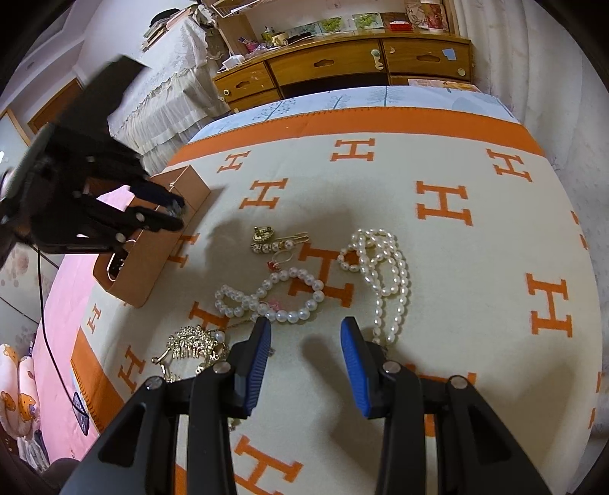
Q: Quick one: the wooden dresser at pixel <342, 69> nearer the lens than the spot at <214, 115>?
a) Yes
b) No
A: a)
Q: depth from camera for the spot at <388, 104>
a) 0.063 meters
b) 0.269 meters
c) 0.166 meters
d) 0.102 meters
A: b)
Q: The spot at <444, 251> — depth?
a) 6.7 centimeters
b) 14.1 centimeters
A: b)
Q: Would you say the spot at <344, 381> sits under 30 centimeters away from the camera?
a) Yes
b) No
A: a)
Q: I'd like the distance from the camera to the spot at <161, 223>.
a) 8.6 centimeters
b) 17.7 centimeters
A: b)
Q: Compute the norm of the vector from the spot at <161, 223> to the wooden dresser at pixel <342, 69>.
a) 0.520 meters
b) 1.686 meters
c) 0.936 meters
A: c)
